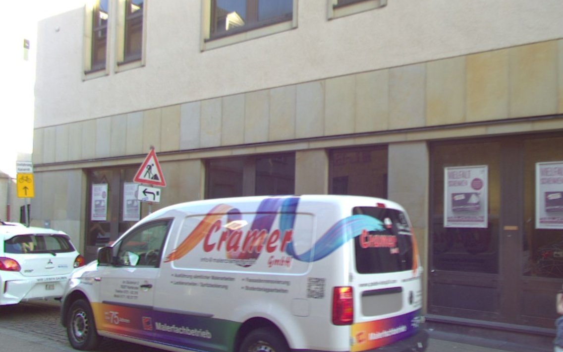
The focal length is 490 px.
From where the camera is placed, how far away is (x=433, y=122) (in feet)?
23.5

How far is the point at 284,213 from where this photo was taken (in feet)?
14.5

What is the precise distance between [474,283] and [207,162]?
5.72 m

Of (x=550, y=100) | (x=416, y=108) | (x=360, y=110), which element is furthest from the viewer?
(x=360, y=110)

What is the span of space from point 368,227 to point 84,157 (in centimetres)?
1028

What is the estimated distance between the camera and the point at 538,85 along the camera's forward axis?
629cm

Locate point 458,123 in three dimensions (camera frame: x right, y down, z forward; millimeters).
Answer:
(2543, -731, 6963)

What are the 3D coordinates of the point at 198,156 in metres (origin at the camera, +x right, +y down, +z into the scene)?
(-1.64, -0.37, 10.15)

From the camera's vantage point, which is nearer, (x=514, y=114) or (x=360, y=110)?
(x=514, y=114)

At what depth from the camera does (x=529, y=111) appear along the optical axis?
6.32 metres

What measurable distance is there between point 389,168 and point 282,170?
222cm

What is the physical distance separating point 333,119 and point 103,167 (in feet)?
21.2

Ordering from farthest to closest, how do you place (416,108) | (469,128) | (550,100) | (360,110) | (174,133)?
(174,133) → (360,110) → (416,108) → (469,128) → (550,100)

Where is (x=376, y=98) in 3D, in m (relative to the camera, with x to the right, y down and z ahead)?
(1.52, -1.19, 7.79)

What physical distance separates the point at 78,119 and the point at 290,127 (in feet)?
22.2

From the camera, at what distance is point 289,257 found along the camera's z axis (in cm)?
420

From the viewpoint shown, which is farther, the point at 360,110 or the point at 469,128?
the point at 360,110

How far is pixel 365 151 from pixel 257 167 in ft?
7.26

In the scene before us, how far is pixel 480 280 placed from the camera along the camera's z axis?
6.66m

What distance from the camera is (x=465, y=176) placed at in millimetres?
6937

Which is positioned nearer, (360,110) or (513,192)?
(513,192)

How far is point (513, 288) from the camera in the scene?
6.38 meters

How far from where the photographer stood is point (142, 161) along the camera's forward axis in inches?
440
